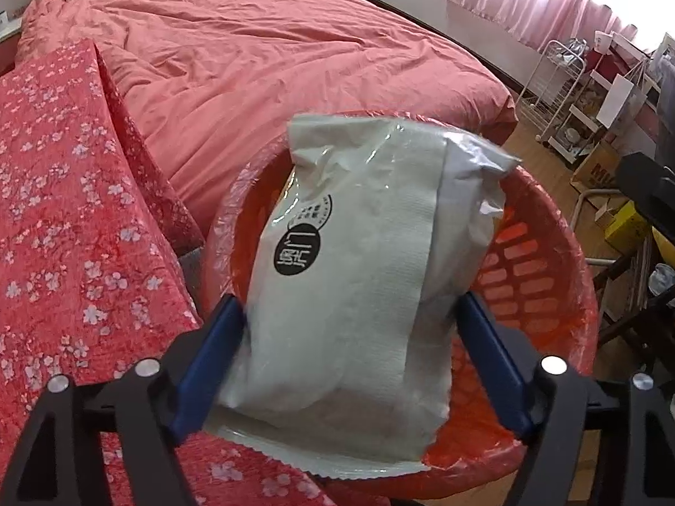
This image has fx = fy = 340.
**Question:** Distance, the orange laundry-style basket located at (534, 281) to the red floral cloth located at (77, 278)?
1) 67.6 centimetres 2) 15.3 centimetres 3) 142.1 centimetres 4) 32.1 centimetres
**Answer:** 4

**Question:** Which is farther away in this picture, the orange laundry-style basket or the pale plastic bag?
1) the pale plastic bag 2) the orange laundry-style basket
**Answer:** 2

**Question:** To pick up the pale plastic bag, how wide is it across?
1) 6.6 centimetres 2) 13.0 centimetres
**Answer:** 1

**Question:** At what distance from the camera does the red floral cloth appear?
1) 13.1 centimetres 2) 9.1 centimetres
**Answer:** 1

